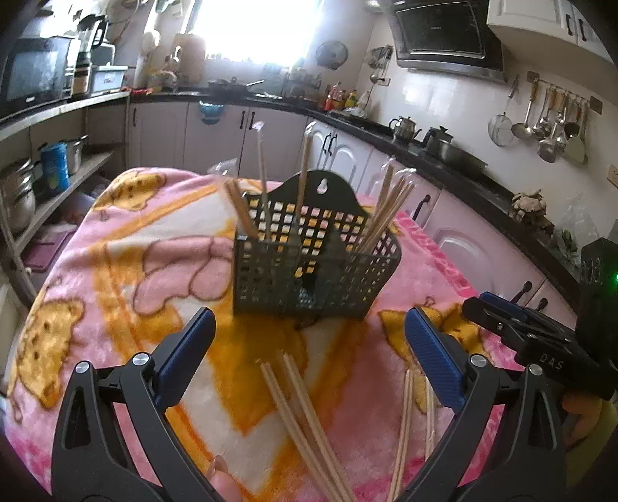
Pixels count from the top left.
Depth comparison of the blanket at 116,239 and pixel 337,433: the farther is the blanket at 116,239.
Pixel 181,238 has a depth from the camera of thirty-four centimetres.
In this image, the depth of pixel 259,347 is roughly twenty-four centimetres.
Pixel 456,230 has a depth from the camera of fifty-five centimetres.
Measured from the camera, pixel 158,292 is twenty-five centimetres away.
